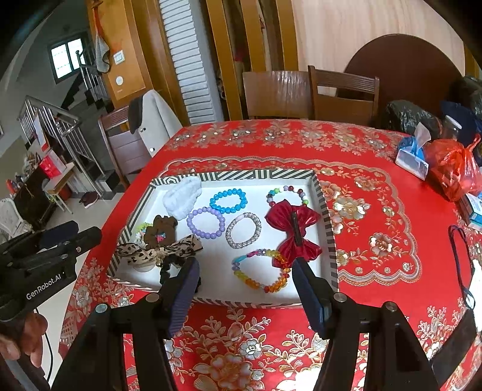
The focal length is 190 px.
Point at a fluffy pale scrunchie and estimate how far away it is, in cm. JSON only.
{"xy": [179, 200], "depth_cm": 30.1}
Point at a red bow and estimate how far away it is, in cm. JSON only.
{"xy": [283, 215], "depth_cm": 27.7}
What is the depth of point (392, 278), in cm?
19.6
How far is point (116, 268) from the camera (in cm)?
24.9
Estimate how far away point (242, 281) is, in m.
0.235
